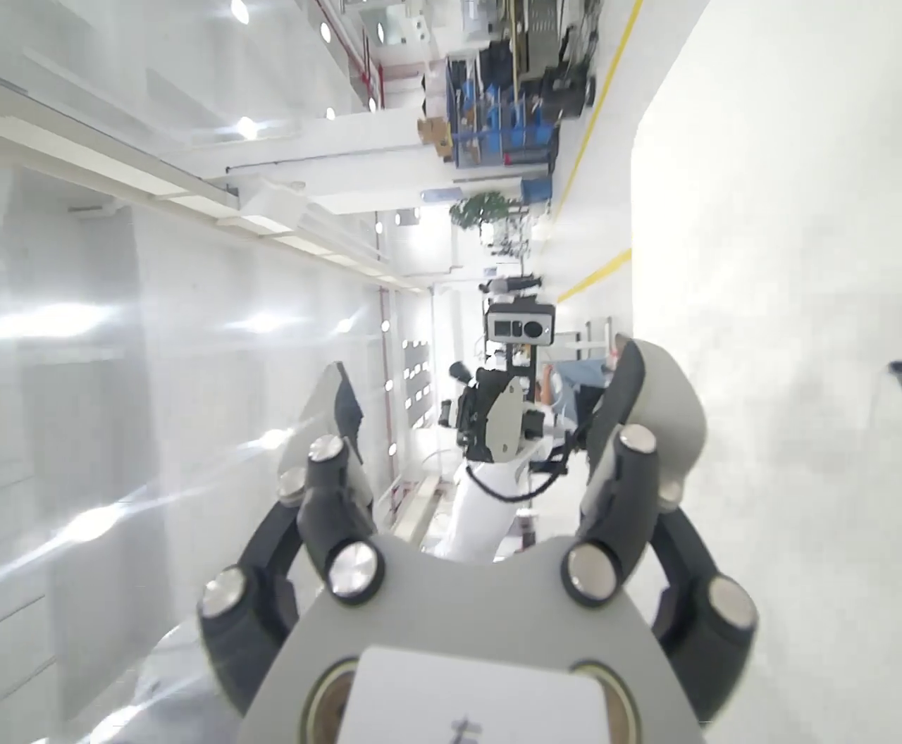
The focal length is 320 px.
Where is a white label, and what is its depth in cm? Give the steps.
Location: (405, 696)
Edges: (350, 695), (602, 695)
Apparent size = 602 - 350 = 252 px
True size: about 3.7 cm
Depth = focal length * true size / apparent size = 320 * 3.7 / 252 = 4.7 cm
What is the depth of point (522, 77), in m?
3.376
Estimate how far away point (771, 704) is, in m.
0.228
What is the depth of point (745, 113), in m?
0.262
